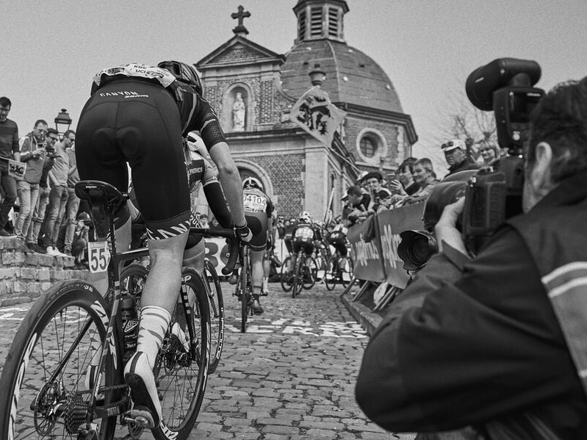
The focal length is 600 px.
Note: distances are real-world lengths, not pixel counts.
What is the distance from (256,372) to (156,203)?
2.77 m

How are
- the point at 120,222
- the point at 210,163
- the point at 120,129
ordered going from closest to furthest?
the point at 120,129
the point at 120,222
the point at 210,163

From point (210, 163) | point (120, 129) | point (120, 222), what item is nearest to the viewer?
point (120, 129)

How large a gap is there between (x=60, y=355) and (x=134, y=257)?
621 millimetres

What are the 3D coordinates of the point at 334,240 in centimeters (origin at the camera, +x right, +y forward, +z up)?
(122, 1811, -61)

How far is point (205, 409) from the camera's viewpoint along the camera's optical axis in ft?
12.5

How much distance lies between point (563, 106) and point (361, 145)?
53.2 meters

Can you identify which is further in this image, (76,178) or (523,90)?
(76,178)

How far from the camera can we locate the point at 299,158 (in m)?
34.1

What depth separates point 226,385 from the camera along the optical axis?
177 inches

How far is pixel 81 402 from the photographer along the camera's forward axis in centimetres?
223

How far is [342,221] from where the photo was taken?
2182 centimetres

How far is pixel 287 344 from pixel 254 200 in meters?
2.91

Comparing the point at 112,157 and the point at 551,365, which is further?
the point at 112,157

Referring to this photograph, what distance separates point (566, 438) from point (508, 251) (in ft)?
1.13

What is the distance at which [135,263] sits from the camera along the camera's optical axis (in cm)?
288

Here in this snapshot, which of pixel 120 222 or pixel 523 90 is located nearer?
pixel 523 90

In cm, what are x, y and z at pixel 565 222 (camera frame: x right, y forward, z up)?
(49, 111, -1)

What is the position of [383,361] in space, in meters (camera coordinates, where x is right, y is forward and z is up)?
(0.18, 1.24, -0.29)

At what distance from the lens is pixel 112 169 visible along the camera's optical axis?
2.67 m

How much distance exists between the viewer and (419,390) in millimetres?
1175

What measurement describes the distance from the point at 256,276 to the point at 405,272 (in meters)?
2.50

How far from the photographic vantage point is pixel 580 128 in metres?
1.22
